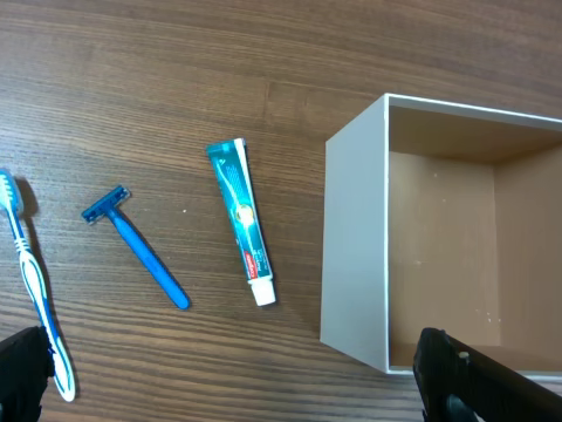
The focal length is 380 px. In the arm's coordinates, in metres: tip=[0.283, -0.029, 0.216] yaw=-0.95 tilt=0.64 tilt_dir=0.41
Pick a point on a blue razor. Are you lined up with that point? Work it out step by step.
Blue razor: pixel (102, 209)
Going straight down, the gripper lands at: (190, 297)
Error right in the picture ≈ -0.073 m
Error up in the picture ≈ 0.070 m
Picture right, in the arm's axes = (cos(yaw), sin(yaw)) = (cos(-0.95), sin(-0.95)) = (0.582, -0.813)
Picture up, in the arm's axes = (-sin(yaw), cos(yaw)) = (0.813, 0.582)
Move = error right × picture right + error up × picture up = -0.073 × (0.582, -0.813) + 0.070 × (0.813, 0.582) = (0.014, 0.100) m
New position = tip + move = (0.283, -0.029) + (0.014, 0.100) = (0.297, 0.071) m
Length of the move = √(0.014² + 0.100²) = 0.101 m
Lined up (within 0.02 m)? 0.101 ≥ 0.02, so no
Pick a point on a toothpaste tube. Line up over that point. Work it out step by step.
Toothpaste tube: pixel (227, 156)
Going straight down, the gripper lands at: (190, 297)
Error right in the picture ≈ 0.028 m
Error up in the picture ≈ 0.120 m
Picture right, in the arm's axes = (cos(yaw), sin(yaw)) = (cos(-0.95), sin(-0.95)) = (0.582, -0.813)
Picture up, in the arm's axes = (-sin(yaw), cos(yaw)) = (0.813, 0.582)
Move = error right × picture right + error up × picture up = 0.028 × (0.582, -0.813) + 0.120 × (0.813, 0.582) = (0.114, 0.047) m
New position = tip + move = (0.283, -0.029) + (0.114, 0.047) = (0.397, 0.018) m
Length of the move = √(0.114² + 0.047²) = 0.123 m
Lined up to begin with (within 0.02 m)? 0.123 ≥ 0.02, so no
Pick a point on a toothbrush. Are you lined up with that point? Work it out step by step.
Toothbrush: pixel (1, 182)
Going straight down, the gripper lands at: (190, 297)
Error right in the picture ≈ -0.146 m
Error up in the picture ≈ 0.086 m
Picture right, in the arm's axes = (cos(yaw), sin(yaw)) = (cos(-0.95), sin(-0.95)) = (0.582, -0.813)
Picture up, in the arm's axes = (-sin(yaw), cos(yaw)) = (0.813, 0.582)
Move = error right × picture right + error up × picture up = -0.146 × (0.582, -0.813) + 0.086 × (0.813, 0.582) = (-0.015, 0.169) m
New position = tip + move = (0.283, -0.029) + (-0.015, 0.169) = (0.268, 0.140) m
Length of the move = √((-0.015)² + 0.169²) = 0.170 m
Lined up (within 0.02 m)? 0.170 ≥ 0.02, so no
